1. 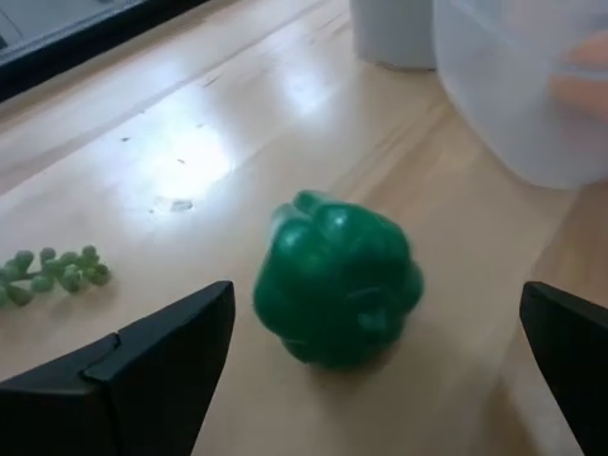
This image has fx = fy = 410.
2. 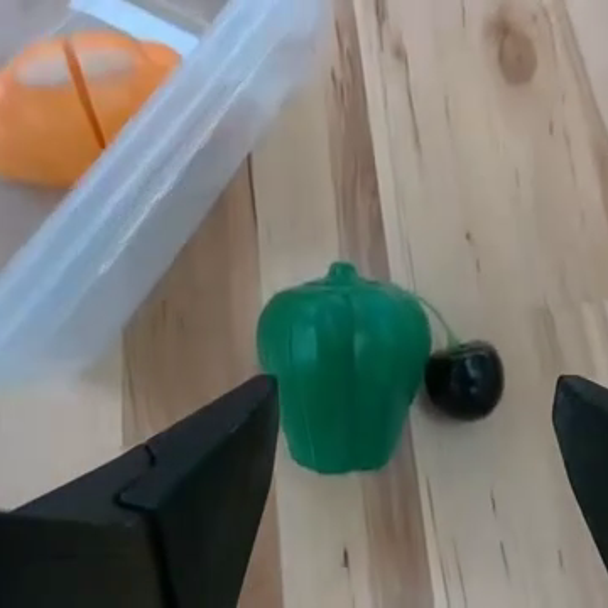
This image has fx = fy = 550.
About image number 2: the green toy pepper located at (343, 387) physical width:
46 mm
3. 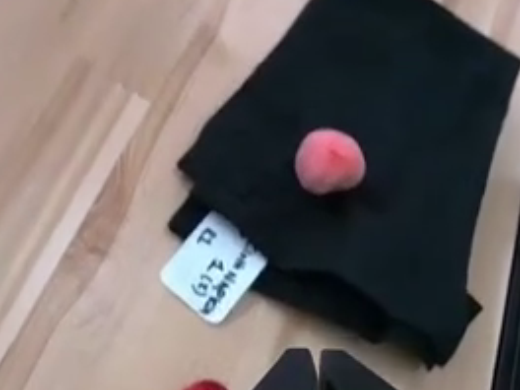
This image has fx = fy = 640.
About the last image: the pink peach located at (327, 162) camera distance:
312 mm
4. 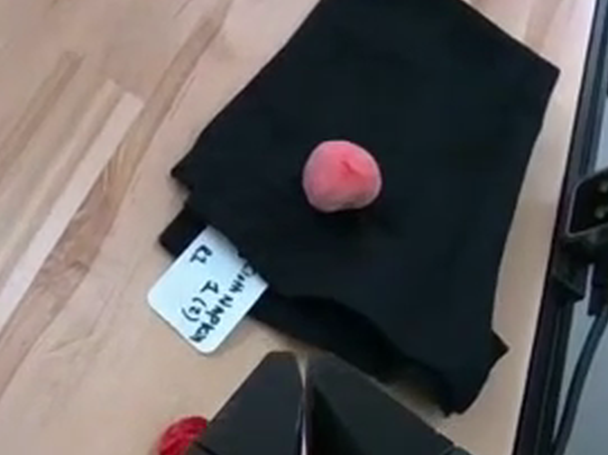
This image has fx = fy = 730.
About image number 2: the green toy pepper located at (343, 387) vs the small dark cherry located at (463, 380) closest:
The green toy pepper
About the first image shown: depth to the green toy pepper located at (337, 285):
103 mm
